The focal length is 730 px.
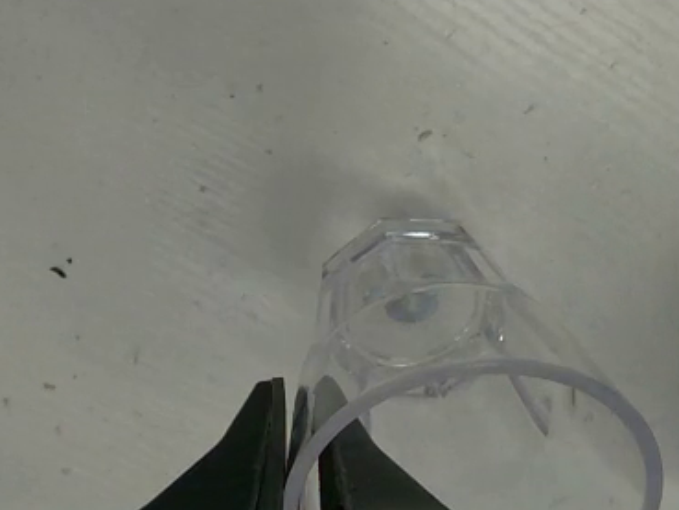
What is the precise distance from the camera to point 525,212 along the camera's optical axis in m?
0.198

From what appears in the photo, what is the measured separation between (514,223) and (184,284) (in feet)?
0.305

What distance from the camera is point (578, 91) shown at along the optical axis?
0.185 metres

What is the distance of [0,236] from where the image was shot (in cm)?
19.9

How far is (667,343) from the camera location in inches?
8.39

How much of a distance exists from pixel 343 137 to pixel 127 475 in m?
0.131

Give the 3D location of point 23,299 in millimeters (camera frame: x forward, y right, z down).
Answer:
(206, -92, 13)

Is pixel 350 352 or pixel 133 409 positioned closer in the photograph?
pixel 350 352

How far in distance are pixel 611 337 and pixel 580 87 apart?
0.242 ft

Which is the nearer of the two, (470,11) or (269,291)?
(470,11)

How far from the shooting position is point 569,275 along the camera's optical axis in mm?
205

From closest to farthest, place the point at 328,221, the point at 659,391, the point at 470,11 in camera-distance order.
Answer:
the point at 470,11
the point at 328,221
the point at 659,391

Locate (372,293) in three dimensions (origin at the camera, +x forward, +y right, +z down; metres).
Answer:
(0.200, 0.009, 0.011)

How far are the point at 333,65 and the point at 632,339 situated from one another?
11.6cm

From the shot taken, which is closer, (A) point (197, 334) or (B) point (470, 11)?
(B) point (470, 11)

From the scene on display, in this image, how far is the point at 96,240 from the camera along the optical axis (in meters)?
0.200

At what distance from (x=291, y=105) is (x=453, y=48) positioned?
0.043 m

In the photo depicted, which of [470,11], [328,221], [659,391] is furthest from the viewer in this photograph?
[659,391]

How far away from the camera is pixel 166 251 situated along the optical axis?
7.91 inches

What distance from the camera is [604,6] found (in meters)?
0.178

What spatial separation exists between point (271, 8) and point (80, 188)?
0.070m

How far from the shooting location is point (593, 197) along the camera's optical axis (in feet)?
0.644

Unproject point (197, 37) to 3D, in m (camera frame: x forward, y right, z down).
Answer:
(0.180, -0.035, -0.054)
